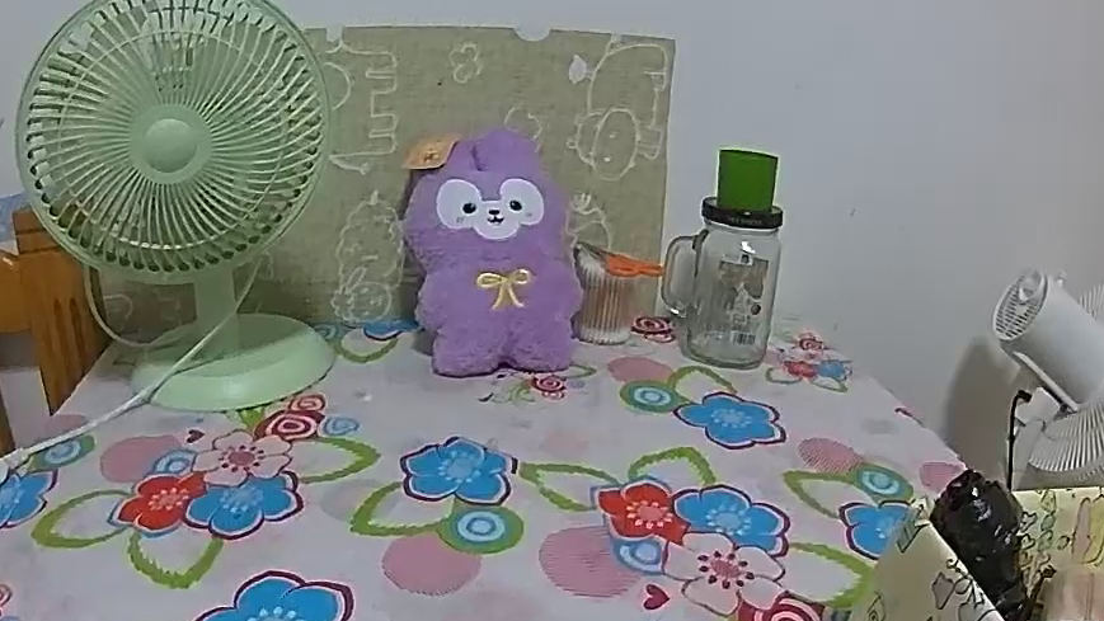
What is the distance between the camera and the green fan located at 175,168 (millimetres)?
458 millimetres.
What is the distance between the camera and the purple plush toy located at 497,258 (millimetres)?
623 millimetres.
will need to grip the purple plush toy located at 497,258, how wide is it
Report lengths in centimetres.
13 centimetres.
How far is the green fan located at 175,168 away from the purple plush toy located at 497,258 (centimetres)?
27 centimetres.
